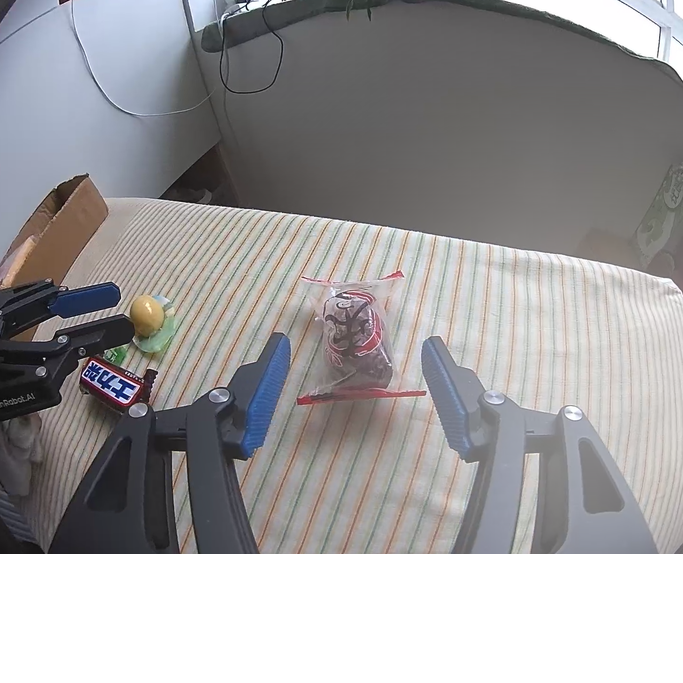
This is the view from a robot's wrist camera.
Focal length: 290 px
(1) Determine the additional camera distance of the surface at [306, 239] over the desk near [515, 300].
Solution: About 0.051 m.
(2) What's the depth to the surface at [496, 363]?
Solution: About 0.130 m.
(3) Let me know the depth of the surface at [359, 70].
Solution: About 0.418 m.
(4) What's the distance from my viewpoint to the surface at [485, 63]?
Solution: About 0.329 m.
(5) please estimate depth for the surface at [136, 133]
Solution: About 0.417 m.
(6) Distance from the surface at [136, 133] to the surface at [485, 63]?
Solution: About 0.664 m.
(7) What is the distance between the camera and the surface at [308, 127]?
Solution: About 0.544 m.
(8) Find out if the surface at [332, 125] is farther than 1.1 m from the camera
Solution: No.
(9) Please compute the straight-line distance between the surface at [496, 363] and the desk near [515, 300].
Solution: About 0.043 m.
